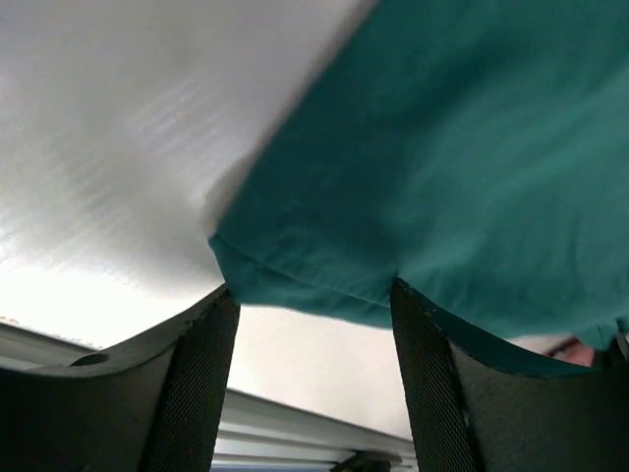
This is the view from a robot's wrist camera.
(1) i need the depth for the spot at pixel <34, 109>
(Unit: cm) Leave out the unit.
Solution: 8.8
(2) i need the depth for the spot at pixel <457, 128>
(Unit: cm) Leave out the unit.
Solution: 12.6
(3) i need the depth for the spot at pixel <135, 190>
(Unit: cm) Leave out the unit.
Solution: 11.3
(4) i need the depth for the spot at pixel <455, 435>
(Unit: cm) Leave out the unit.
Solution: 7.9
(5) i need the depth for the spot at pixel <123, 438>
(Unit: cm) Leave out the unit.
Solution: 6.6
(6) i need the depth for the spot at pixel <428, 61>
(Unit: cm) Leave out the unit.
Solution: 11.0
